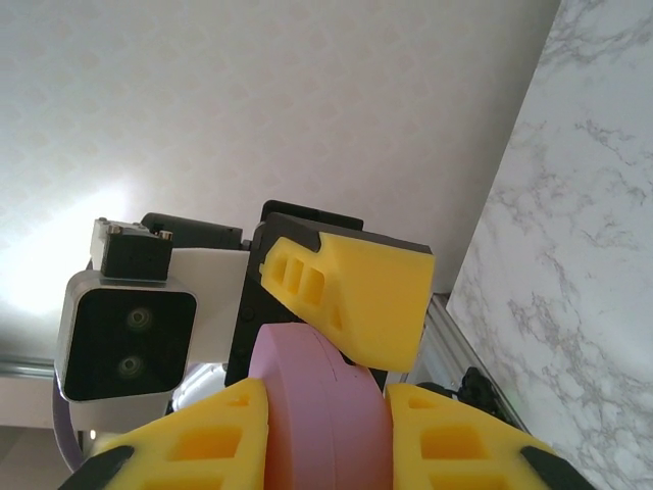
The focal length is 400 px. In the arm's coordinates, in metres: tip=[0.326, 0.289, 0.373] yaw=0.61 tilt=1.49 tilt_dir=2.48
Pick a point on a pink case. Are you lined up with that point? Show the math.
Pink case: at (330, 439)
Where the gripper would land, going straight down: (328, 401)
Offset right in the image ~ 0.017 m
Offset up in the image ~ -0.016 m
Image right, in the arm's axes = (cos(yaw), sin(yaw)) = (cos(0.61), sin(0.61)) = (0.820, 0.573)
Image up, in the arm's axes = (-sin(yaw), cos(yaw)) = (-0.573, 0.820)
Move = offset right * image right + offset up * image up = 0.017 * (0.820, 0.573) + (-0.016) * (-0.573, 0.820) = (0.023, -0.003) m
Target = tip + move = (0.326, 0.289) + (0.023, -0.003) = (0.349, 0.286) m
Length of the move = sqrt(0.023**2 + (-0.003)**2) = 0.023 m
Lined up (within 0.02 m)? 0.023 >= 0.02, so no
